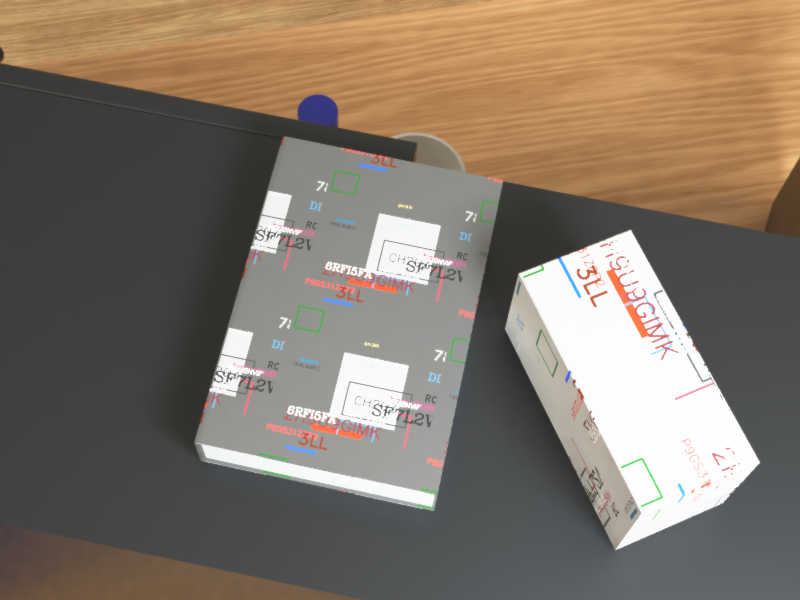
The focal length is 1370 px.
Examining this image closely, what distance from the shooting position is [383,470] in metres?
0.682

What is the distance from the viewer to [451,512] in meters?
0.707

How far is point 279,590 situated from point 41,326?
19.3 cm

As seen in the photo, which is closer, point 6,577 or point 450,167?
point 6,577

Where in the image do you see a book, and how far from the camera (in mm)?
(352, 324), 713 mm

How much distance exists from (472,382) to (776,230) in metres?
0.514

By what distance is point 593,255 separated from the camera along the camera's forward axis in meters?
0.685

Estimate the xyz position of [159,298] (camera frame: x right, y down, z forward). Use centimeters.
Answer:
(-13.2, -0.1, 75.1)

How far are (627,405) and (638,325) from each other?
0.042 meters

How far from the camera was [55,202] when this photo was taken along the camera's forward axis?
773 mm

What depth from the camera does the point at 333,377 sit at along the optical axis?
0.701 meters

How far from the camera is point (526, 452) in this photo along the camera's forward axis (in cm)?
72.0

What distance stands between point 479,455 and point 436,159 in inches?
20.07

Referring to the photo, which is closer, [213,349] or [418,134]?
[213,349]

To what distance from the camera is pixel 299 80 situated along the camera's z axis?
4.228 feet

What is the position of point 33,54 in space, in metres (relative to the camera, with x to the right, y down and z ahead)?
(-0.549, -0.368, 2.047)

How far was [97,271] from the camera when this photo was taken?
2.481 feet

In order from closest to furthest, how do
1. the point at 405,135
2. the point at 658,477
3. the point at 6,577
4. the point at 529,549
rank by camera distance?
the point at 658,477 < the point at 529,549 < the point at 6,577 < the point at 405,135
